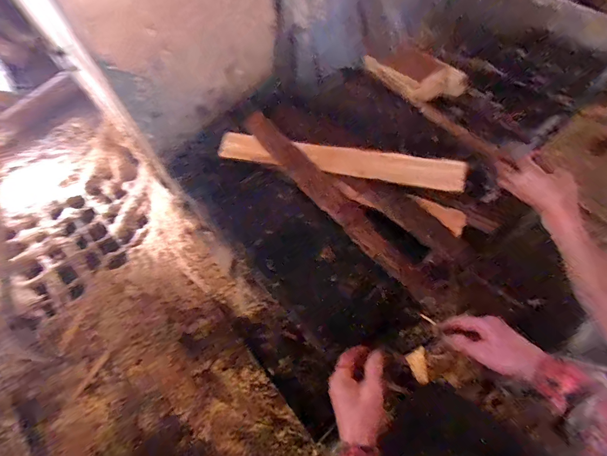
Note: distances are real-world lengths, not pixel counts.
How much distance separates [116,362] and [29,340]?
1.125ft

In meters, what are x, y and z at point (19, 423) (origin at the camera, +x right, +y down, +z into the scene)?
(-1.071, 0.739, 1.204)

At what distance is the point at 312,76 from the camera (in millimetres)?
790

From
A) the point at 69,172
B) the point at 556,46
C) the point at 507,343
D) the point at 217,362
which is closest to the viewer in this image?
the point at 507,343

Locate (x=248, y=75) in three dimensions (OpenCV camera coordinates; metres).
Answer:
(-0.123, -0.337, 0.708)

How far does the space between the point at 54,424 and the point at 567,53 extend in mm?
2163

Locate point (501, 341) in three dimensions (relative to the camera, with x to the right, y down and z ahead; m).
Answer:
(0.276, 0.158, 0.444)

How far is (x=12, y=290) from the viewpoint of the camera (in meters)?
1.434

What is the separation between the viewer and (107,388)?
131.6cm

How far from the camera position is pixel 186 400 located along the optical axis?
1.275m

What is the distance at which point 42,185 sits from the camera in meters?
1.811

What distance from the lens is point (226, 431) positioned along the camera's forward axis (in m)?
1.207

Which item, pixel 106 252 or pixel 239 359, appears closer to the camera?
pixel 239 359

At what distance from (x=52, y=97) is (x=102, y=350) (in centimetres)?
177.7

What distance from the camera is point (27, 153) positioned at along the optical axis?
2.041 m

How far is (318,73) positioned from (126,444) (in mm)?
1475

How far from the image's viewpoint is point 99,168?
1841 millimetres

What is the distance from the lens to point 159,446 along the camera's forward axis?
122.9cm

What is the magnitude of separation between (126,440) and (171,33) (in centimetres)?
140.9

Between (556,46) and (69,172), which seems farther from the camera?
(69,172)

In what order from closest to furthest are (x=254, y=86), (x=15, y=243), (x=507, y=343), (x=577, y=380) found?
(x=577, y=380), (x=507, y=343), (x=254, y=86), (x=15, y=243)

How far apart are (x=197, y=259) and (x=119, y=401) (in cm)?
64.4

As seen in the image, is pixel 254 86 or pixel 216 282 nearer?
pixel 254 86
